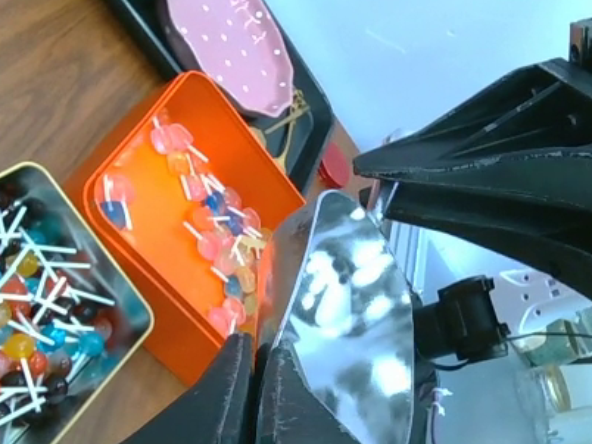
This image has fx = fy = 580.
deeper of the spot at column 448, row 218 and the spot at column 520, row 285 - The spot at column 520, row 285
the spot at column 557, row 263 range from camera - 20 cm
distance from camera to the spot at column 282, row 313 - 15 cm
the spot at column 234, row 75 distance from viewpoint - 58 cm
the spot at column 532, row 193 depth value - 19 cm
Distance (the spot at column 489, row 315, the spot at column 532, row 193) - 42 cm
